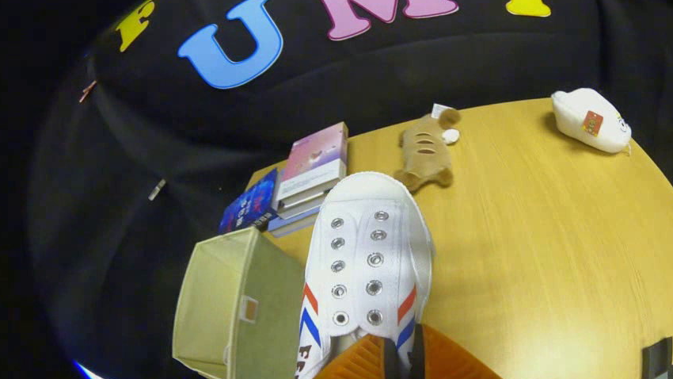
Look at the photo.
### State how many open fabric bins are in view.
One bin

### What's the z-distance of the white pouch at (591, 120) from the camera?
0.286 metres

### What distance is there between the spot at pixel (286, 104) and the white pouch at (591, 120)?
0.795 metres

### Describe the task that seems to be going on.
A gripper seems to be picking up or moving a white shoe above a table.

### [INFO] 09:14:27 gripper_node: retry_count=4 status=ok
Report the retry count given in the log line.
The retry count is 4.

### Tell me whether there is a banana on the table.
No, there is no banana on the table.

